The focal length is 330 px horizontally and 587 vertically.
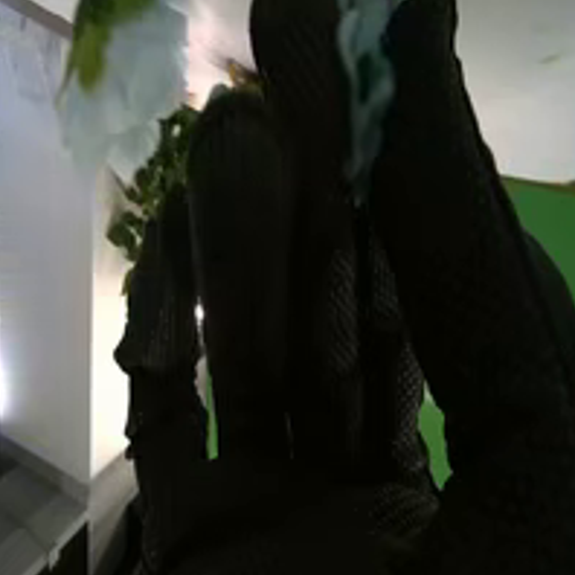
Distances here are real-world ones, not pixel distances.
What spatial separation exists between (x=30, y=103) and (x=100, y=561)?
7.694ft

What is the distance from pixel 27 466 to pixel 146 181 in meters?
1.900

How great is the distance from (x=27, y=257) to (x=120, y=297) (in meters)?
0.774

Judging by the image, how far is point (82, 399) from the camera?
276.2 cm

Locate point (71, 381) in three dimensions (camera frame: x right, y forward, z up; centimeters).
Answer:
(-185.7, 277.4, -45.7)

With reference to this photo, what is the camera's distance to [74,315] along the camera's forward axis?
2711 millimetres

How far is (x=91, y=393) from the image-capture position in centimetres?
274.1

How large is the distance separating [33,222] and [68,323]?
1.849 ft

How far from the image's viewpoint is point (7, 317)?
287.5 centimetres

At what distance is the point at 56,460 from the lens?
2.877m

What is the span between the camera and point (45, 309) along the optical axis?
2770 millimetres

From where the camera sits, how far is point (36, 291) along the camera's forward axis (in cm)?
277.6

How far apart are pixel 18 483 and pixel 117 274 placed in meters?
1.414

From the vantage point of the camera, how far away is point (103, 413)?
2.884 metres

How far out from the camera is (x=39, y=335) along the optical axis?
280.7 cm

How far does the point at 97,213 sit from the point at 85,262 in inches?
9.98

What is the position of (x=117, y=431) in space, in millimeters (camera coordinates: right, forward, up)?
(-1609, 3067, -767)

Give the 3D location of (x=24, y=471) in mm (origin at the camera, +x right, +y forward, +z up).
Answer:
(-2444, 2991, -966)
